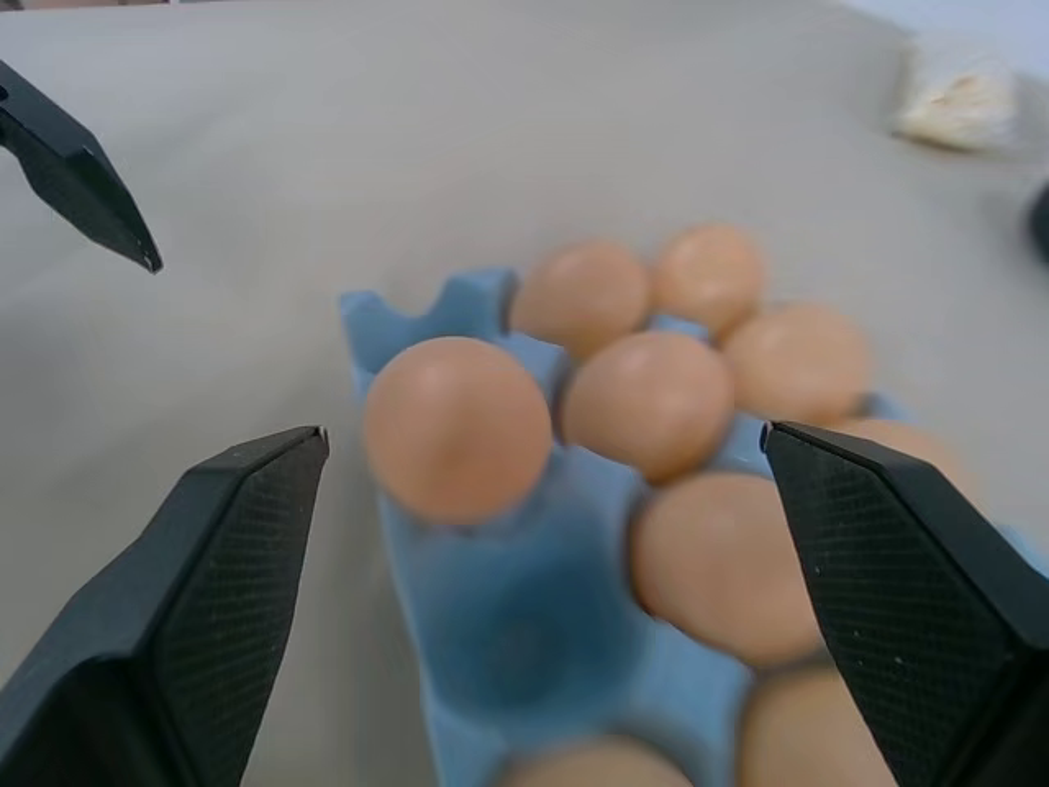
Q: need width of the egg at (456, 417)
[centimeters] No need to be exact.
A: about 5 cm
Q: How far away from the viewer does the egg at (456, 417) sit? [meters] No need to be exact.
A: about 0.15 m
